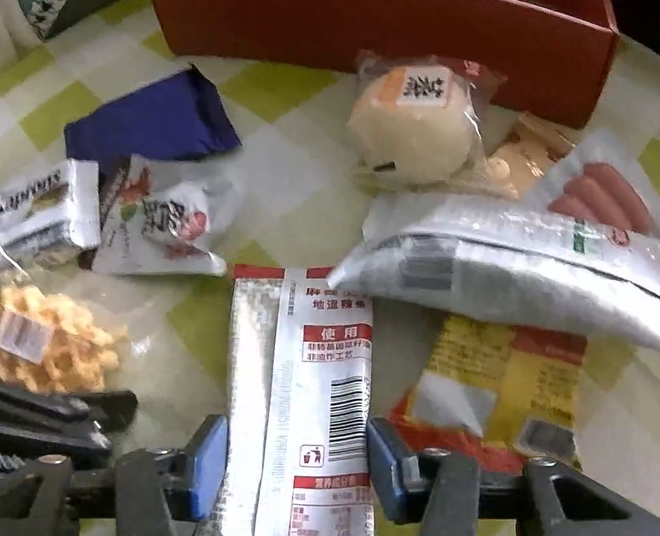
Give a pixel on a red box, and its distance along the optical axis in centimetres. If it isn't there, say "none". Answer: 387,13, 23.9 centimetres
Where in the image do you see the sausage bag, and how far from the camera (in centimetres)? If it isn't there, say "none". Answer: 518,260, 16.5 centimetres
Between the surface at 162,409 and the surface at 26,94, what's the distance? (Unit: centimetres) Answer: 29.2 centimetres.
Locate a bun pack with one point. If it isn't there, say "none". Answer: 414,130
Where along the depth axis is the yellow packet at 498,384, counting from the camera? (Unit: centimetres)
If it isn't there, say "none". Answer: 16.2 centimetres.
